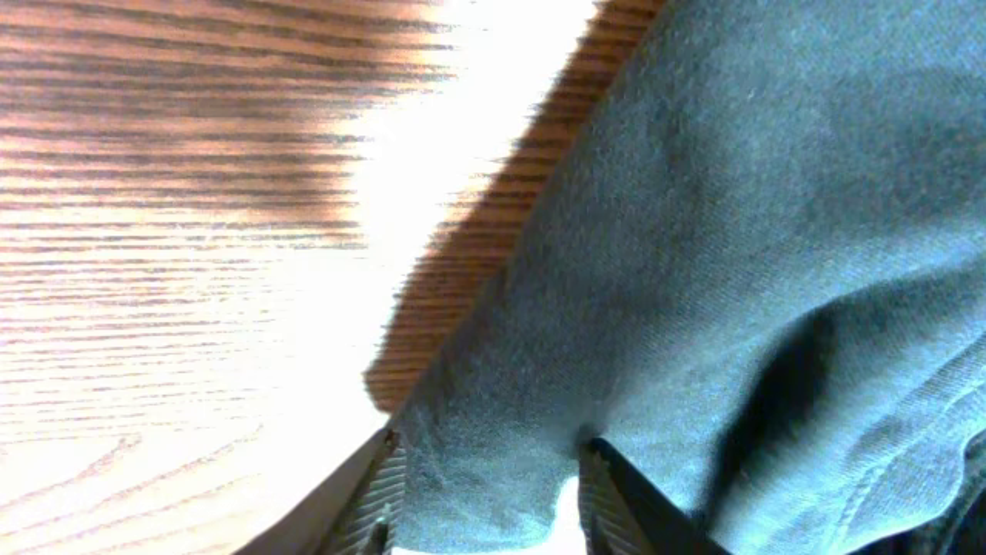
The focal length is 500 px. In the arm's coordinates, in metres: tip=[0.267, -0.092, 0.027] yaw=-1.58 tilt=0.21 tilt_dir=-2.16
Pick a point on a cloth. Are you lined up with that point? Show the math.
Cloth: at (727, 318)
Spot straight below the gripper: (475, 380)
Offset right in the image ≈ 0.053 m
Offset up in the image ≈ 0.016 m
Image right, in the arm's axes = (cos(yaw), sin(yaw)) = (cos(-1.58), sin(-1.58)) = (-0.009, -1.000)
Image up, in the arm's axes = (-sin(yaw), cos(yaw)) = (1.000, -0.009)
Move = offset right * image right + offset up * image up = 0.053 * (-0.009, -1.000) + 0.016 * (1.000, -0.009) = (0.016, -0.053) m
New position = tip + move = (0.267, -0.092) + (0.016, -0.053) = (0.283, -0.145) m
Distance to move = sqrt(0.016^2 + (-0.053)^2) = 0.055 m
Lined up (within 0.02 m)? 0.055 >= 0.02, so no
